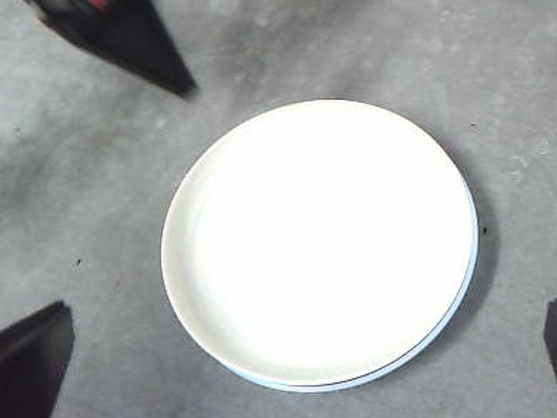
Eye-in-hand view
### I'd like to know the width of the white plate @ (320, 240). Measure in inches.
7.9 in

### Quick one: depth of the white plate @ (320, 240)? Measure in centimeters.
44.0 cm

